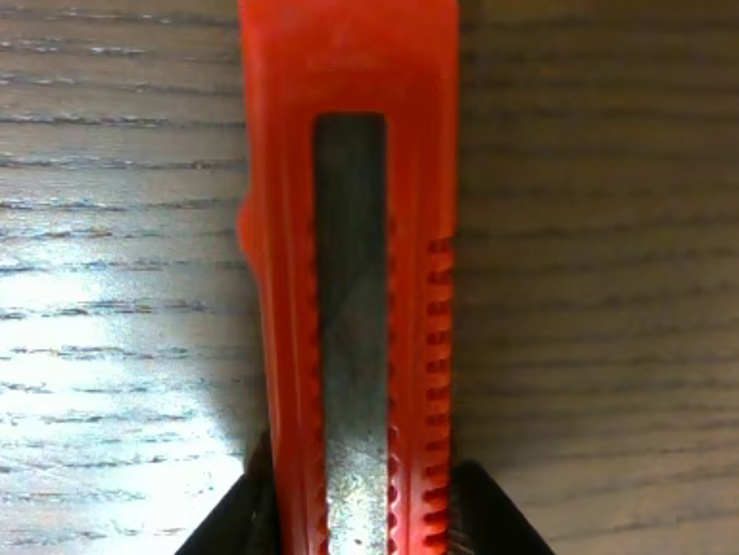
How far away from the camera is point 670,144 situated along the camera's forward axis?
0.275ft

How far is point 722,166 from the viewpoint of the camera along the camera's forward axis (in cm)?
8.6

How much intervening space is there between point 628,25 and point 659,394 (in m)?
0.06

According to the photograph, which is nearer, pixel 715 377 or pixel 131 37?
pixel 131 37

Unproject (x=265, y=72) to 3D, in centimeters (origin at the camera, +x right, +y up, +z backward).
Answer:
(-1.1, 2.3, -6.9)

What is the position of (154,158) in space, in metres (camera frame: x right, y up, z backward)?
(-0.027, 0.015, -0.079)

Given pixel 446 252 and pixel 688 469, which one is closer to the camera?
pixel 446 252

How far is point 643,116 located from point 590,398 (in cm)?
4.3

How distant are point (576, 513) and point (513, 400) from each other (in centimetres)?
2.6

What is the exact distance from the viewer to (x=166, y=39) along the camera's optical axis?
74 mm

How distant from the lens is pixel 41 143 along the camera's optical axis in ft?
0.25

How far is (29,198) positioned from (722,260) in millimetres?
96

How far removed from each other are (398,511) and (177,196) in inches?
2.05

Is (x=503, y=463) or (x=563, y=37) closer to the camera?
(x=563, y=37)

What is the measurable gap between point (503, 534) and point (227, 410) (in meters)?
0.04

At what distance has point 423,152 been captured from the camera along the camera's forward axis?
73 millimetres

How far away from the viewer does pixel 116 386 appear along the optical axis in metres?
0.09

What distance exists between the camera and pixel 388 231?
7.6 centimetres

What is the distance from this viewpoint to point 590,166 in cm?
8.4

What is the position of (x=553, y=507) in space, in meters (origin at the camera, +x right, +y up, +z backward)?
(0.031, -0.039, -0.104)

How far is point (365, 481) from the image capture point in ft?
0.28
